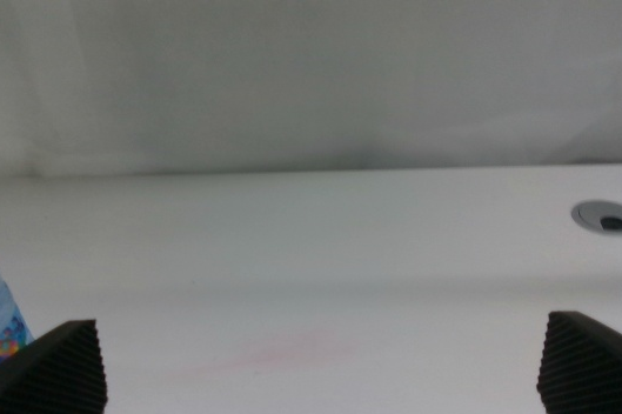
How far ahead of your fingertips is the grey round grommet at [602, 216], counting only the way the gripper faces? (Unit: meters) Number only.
0.352
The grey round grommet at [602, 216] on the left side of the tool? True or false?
false
